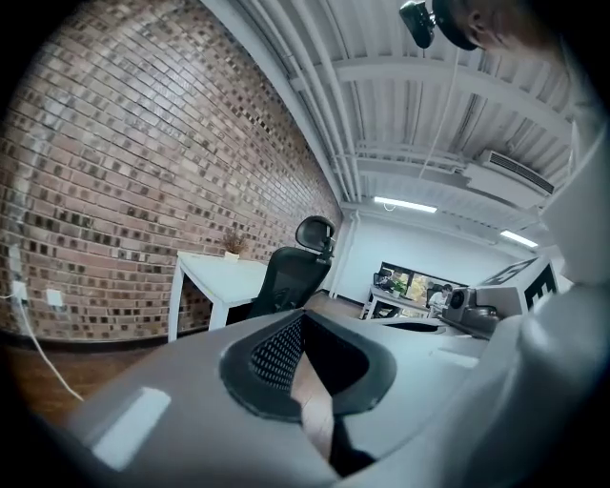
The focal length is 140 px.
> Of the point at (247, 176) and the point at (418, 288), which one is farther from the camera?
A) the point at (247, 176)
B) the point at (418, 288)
B)
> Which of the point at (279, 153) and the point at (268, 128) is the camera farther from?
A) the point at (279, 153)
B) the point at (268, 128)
A)
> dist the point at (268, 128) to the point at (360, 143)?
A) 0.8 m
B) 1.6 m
B)
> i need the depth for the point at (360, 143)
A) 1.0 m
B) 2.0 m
B)
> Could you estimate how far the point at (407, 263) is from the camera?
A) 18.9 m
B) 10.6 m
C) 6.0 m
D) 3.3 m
D)
